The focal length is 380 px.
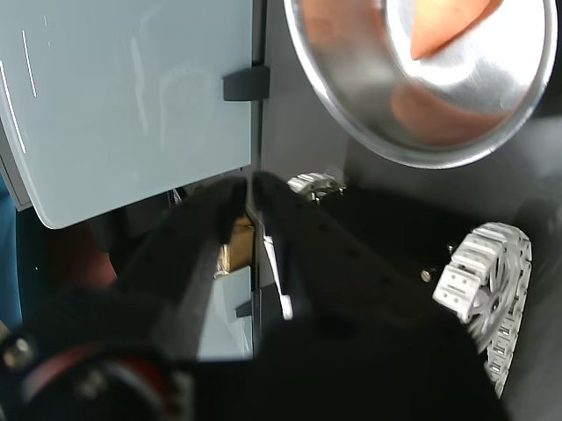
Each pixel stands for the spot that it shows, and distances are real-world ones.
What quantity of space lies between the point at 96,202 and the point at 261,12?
36.9cm

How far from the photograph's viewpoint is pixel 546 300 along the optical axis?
240 mm

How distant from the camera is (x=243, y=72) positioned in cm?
49.8

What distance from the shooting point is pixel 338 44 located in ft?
0.909

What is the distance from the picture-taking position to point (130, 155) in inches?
20.26

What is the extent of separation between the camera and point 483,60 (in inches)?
8.93

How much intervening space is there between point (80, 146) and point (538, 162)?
531 mm

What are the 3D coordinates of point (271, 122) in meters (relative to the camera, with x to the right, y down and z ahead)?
(0.000, -0.135, 0.552)

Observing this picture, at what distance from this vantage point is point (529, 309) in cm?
26.0

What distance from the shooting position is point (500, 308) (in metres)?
0.252

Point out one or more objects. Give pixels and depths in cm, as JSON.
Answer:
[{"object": "carrot", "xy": [448, 23], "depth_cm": 22.6}, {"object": "pan", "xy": [351, 119], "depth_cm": 25.4}]

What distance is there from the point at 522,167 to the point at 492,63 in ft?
0.276

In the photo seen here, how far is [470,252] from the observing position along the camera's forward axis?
0.218 m

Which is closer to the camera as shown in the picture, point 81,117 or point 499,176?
point 499,176

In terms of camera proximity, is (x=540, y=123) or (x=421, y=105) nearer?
(x=540, y=123)

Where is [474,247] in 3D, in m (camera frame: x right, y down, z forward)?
(0.133, 0.023, 0.219)

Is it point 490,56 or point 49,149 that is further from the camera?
point 49,149

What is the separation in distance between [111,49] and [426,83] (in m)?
0.372
